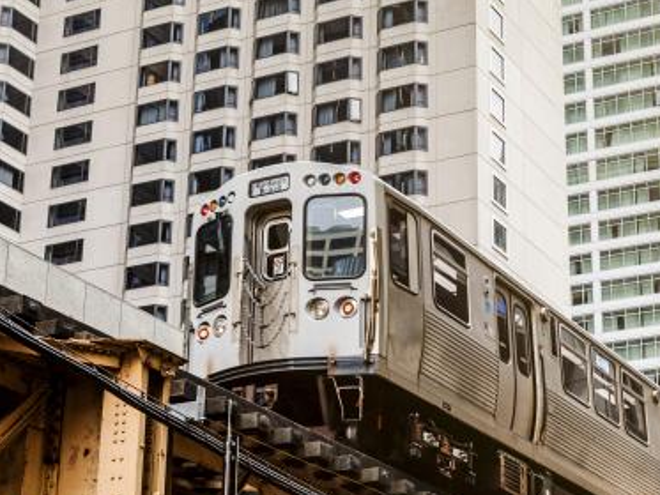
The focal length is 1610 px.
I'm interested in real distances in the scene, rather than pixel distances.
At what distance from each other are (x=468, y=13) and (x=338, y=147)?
29.7 feet

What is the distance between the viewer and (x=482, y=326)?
69.6 feet

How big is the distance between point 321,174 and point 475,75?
57.3m

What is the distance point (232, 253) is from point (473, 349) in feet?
10.9

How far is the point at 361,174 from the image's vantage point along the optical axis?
1939 cm

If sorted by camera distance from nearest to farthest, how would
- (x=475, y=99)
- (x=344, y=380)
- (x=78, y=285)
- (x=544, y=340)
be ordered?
(x=344, y=380) < (x=544, y=340) < (x=78, y=285) < (x=475, y=99)

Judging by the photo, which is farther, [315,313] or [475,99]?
[475,99]

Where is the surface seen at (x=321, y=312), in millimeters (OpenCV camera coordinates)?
(-103, 764, 19094)

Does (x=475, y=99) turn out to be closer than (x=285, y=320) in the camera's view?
No

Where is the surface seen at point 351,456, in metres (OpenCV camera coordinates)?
(0.21, 2.07, 15.96)

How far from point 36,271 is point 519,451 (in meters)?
16.9

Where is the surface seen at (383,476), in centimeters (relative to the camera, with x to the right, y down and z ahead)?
(53, 229, 1615)

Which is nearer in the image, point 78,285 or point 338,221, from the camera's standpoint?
point 338,221

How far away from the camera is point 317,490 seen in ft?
51.9

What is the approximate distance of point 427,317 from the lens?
19.9 meters

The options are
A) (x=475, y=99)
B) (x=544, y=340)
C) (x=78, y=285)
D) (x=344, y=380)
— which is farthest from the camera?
(x=475, y=99)

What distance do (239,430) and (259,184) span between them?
6993 mm

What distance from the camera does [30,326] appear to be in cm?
1274

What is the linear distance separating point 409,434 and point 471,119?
2249 inches

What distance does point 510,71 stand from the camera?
3138 inches

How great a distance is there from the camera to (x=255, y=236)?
20.5 m

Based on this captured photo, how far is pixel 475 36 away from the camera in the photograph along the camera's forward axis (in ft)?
254

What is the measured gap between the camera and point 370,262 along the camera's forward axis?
19121 millimetres
